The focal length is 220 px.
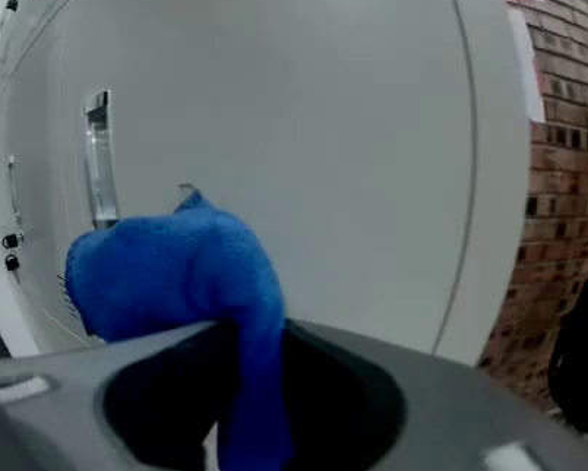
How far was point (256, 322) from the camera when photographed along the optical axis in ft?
0.321

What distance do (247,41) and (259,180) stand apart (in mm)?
70

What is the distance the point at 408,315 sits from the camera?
0.109m

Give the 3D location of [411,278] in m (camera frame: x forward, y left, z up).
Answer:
(0.103, -0.057, -0.021)

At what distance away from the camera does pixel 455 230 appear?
0.301ft

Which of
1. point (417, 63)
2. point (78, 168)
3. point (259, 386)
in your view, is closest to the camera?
point (417, 63)

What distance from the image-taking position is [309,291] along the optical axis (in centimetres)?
11.5

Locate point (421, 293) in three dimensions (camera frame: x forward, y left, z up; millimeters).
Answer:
(104, -63, -29)

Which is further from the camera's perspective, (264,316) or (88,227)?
(88,227)

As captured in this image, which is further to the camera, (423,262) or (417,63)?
(423,262)

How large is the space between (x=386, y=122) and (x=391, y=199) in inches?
1.29

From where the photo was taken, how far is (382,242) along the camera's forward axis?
100 mm

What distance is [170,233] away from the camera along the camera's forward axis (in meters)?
0.091

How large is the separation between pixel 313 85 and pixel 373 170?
0.045m

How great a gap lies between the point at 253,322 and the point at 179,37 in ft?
0.519

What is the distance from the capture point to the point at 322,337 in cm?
8.7

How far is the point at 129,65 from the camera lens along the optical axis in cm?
9.3

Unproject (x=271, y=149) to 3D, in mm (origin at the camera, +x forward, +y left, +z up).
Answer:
(96, 10, 39)

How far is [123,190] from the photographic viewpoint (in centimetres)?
12.2

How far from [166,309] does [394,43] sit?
0.156 metres

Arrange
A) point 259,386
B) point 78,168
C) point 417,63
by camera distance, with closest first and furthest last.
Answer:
point 417,63 → point 259,386 → point 78,168

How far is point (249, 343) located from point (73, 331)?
1.065ft
